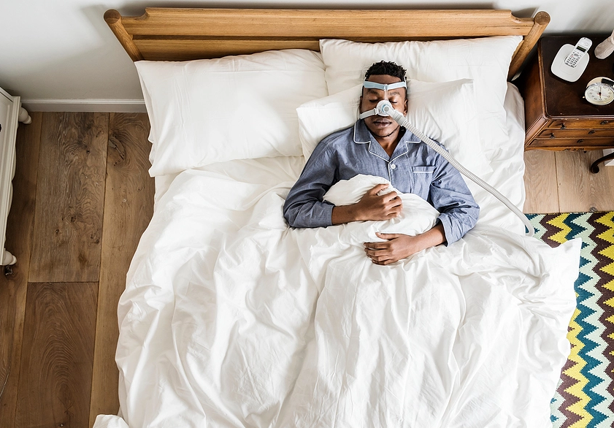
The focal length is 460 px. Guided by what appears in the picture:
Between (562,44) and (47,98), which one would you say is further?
(47,98)

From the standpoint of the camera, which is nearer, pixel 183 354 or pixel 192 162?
pixel 183 354

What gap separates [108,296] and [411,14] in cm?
159

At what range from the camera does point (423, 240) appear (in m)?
1.45

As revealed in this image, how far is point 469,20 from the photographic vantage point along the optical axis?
1.59 meters

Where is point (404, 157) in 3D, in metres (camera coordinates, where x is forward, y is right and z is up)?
(1.57, 0.33, 0.19)

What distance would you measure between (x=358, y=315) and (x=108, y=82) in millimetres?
1426

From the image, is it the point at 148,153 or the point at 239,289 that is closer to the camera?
the point at 239,289

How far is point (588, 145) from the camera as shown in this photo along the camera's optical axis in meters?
1.89

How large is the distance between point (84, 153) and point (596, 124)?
6.83 ft

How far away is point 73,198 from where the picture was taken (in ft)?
6.50

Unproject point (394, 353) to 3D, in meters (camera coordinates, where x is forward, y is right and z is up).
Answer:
(1.23, 0.23, -0.37)

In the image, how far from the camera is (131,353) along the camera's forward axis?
1.39m

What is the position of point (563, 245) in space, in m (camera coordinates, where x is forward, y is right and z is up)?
(1.44, 0.81, -0.10)

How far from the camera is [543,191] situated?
1.99m

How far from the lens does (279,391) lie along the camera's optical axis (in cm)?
126

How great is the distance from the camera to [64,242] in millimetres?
1936

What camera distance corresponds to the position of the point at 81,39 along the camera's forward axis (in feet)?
5.44

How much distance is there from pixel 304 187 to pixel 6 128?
1331 millimetres

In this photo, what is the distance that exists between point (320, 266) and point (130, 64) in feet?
3.74

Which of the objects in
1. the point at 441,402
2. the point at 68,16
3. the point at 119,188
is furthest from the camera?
the point at 119,188

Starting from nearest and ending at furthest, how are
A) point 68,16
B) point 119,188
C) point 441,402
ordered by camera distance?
point 441,402
point 68,16
point 119,188

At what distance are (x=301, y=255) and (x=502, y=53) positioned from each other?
3.40 ft
